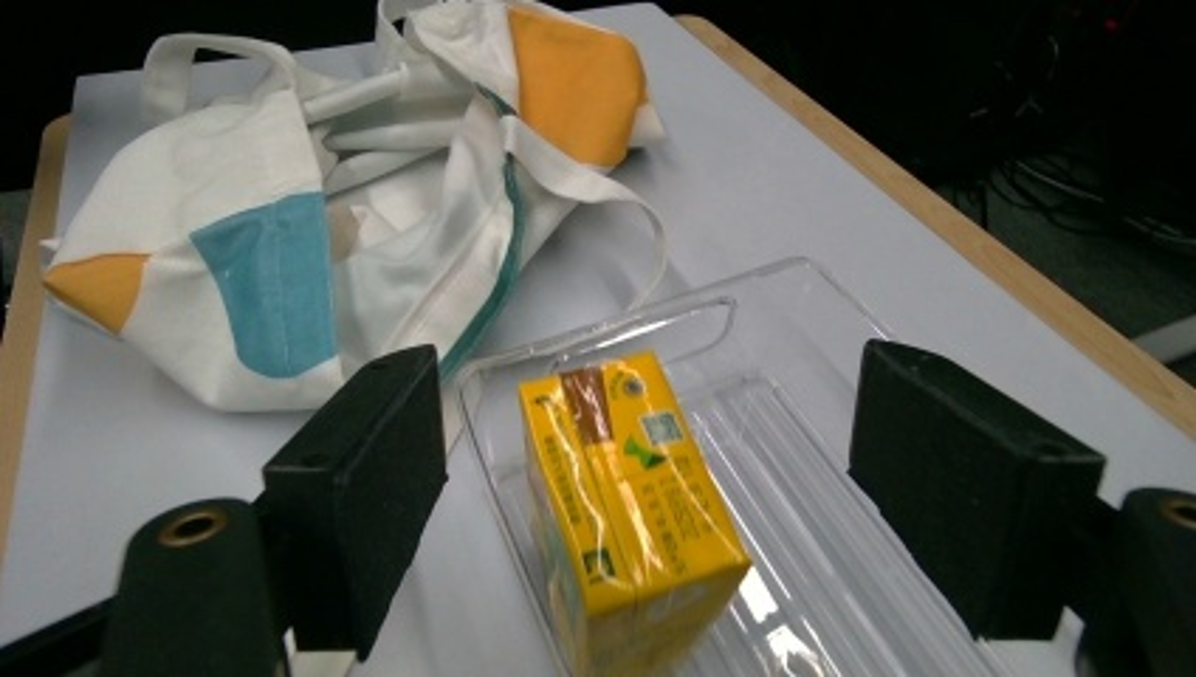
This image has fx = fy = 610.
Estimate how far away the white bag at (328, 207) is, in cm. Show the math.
True size ≈ 27.7 cm
Endpoints: (58, 251), (623, 159)
Size in the image = √((623 − 58)² + (251 − 159)²) = 572 px
Distance = focal length × true size / size in the image = 610 × 27.7 / 572 = 29.5 cm
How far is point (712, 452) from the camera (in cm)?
28.3
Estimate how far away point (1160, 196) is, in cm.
144.8
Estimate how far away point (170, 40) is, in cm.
36.3
